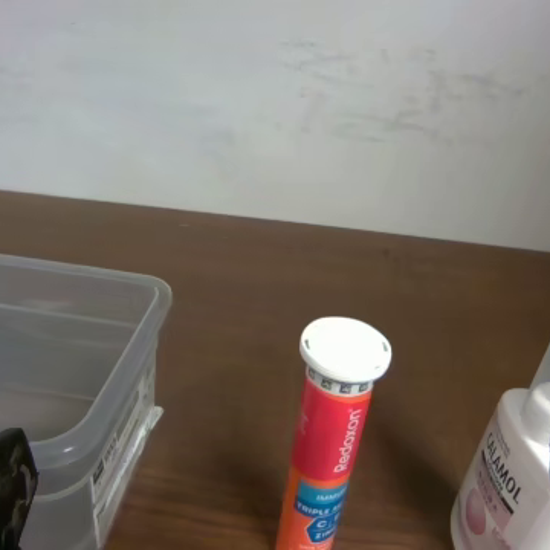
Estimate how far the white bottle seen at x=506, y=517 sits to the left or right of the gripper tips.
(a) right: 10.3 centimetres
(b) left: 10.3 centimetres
(a)
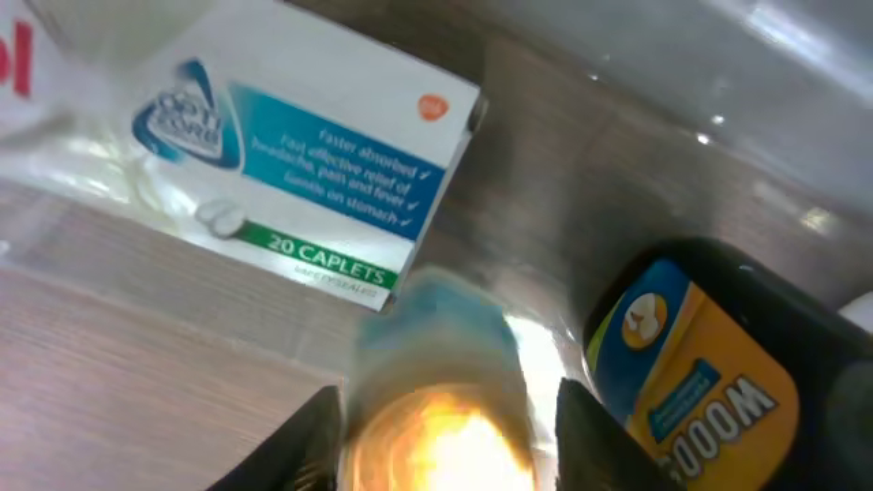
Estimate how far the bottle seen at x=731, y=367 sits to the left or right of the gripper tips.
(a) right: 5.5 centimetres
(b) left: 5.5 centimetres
(a)
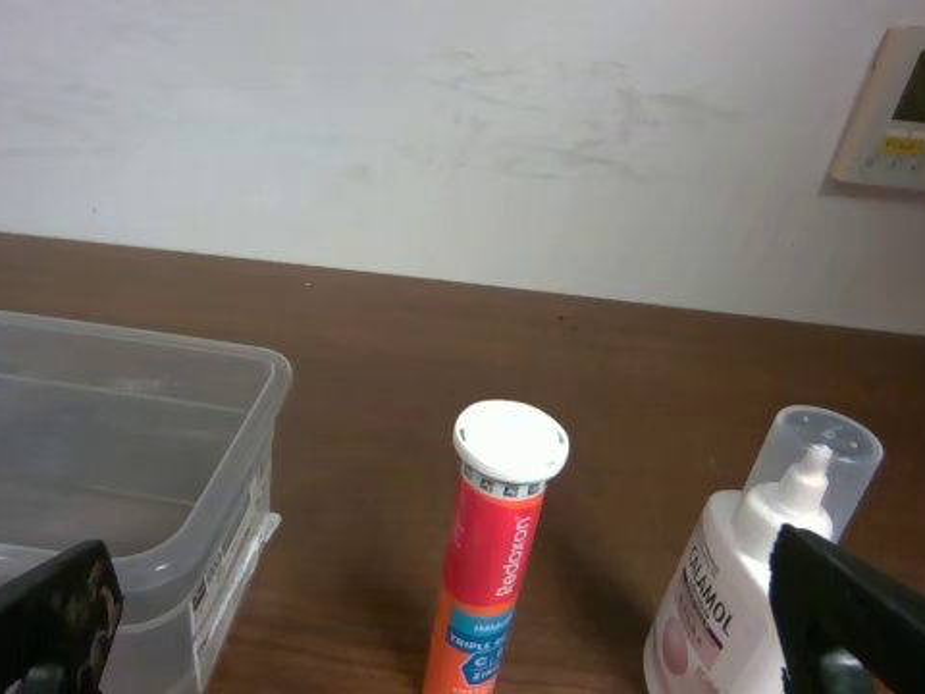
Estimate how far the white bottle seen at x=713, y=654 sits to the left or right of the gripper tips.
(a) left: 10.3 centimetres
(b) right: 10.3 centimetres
(b)
